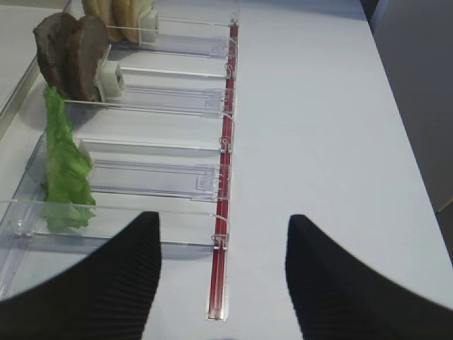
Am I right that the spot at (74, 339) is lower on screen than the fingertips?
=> Yes.
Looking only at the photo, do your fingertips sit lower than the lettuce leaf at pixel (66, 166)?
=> Yes.
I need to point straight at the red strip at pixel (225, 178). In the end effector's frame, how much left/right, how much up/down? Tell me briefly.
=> Move 1 millimetre left and 75 millimetres down.
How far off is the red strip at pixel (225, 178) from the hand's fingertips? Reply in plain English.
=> Straight-line range from the fingertips to the red strip at pixel (225, 178): 219 millimetres.
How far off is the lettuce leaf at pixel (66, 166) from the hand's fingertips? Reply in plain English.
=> Straight-line range from the fingertips to the lettuce leaf at pixel (66, 166): 178 millimetres.
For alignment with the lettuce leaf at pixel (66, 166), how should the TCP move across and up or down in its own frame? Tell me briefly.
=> Move 117 millimetres left and 30 millimetres down.
